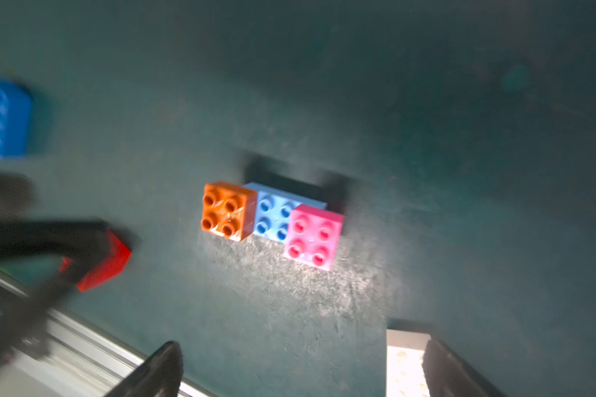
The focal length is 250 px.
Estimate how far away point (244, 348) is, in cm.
24.4
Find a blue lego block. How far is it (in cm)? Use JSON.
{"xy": [277, 203], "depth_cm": 17.7}
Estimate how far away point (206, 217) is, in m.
0.171
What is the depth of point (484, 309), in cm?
17.6
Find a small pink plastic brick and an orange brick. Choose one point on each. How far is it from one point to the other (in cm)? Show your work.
Small pink plastic brick: pixel (314, 224), depth ~ 15.7 cm
Orange brick: pixel (228, 199), depth ~ 16.4 cm
Offset across the image ~ 5.8 cm
Depth offset = 16.4 - 15.7 = 0.7 cm
Total distance = sqrt(offset across the image**2 + depth offset**2) = sqrt(5.8**2 + 0.7**2) = 5.8 cm
